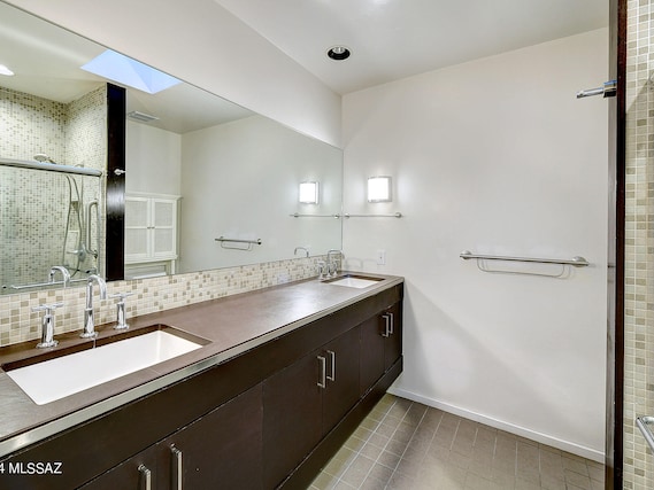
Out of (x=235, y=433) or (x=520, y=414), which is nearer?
(x=235, y=433)

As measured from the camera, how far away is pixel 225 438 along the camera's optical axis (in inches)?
41.5

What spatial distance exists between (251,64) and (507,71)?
1694 mm

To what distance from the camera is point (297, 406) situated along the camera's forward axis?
4.52ft

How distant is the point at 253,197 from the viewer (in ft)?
6.89

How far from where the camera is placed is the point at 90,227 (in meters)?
1.31

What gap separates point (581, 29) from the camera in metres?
1.83

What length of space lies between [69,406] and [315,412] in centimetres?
104

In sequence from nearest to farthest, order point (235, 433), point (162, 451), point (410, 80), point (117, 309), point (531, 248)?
point (162, 451) < point (235, 433) < point (117, 309) < point (531, 248) < point (410, 80)

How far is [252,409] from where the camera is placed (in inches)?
45.3

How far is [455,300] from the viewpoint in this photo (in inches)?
90.8

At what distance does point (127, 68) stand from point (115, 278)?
918 millimetres

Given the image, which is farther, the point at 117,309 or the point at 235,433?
the point at 117,309

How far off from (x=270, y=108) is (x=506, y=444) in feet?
8.78

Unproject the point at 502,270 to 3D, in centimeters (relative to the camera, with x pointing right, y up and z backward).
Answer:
(120, -17, -212)

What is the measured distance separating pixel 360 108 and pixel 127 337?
7.92 ft

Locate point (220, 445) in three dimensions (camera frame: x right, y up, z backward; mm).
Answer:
(-350, -660, -1033)

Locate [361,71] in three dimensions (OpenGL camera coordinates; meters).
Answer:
(0.27, 1.33, -2.40)

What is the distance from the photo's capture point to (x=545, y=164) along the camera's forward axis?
1974 millimetres

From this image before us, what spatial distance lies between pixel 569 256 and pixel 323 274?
1.68m

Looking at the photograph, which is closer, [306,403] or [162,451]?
[162,451]

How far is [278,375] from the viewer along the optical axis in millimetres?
1279

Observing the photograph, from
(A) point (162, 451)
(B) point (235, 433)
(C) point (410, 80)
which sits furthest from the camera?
(C) point (410, 80)
